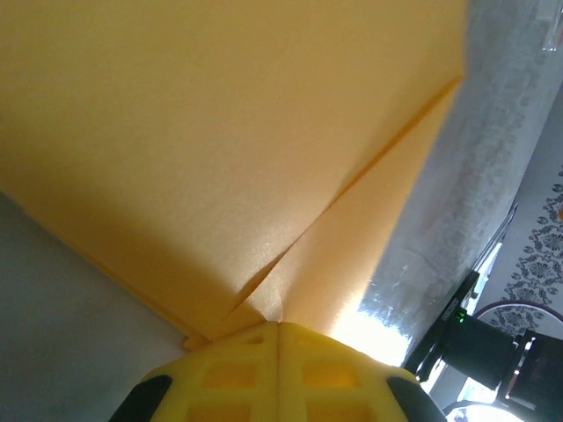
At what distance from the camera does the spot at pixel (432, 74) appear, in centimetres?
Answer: 12.4 cm.
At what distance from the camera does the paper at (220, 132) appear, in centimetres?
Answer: 6.3 cm.
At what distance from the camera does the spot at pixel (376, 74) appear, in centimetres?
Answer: 9.6 cm.
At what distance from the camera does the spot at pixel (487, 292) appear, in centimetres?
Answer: 66.1 cm.
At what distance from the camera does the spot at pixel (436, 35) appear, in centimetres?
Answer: 11.6 cm.
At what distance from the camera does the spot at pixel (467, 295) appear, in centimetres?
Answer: 42.2 cm.
